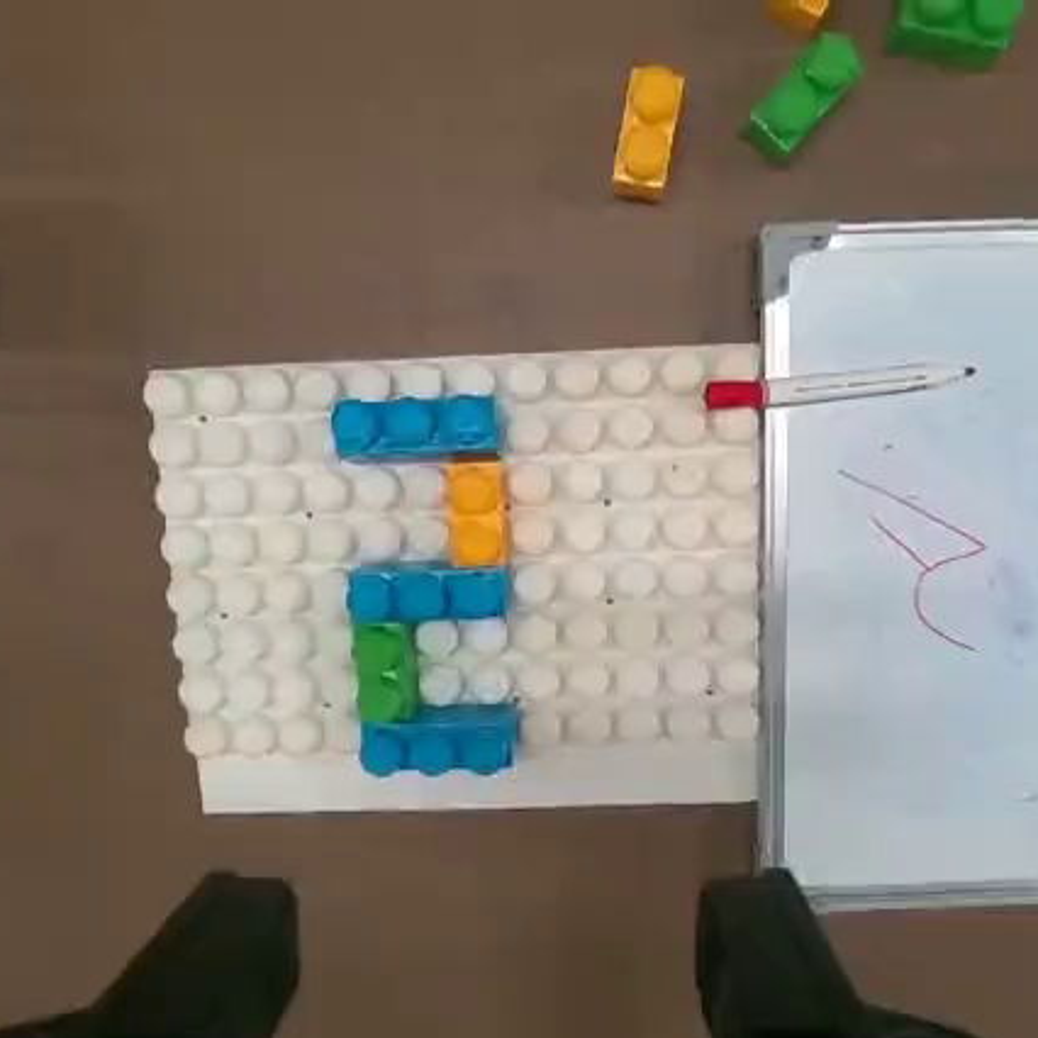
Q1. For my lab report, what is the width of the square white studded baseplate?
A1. 14.6 inches

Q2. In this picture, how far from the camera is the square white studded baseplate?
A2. 23.5 inches

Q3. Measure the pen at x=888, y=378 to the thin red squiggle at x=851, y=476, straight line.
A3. 2.4 inches

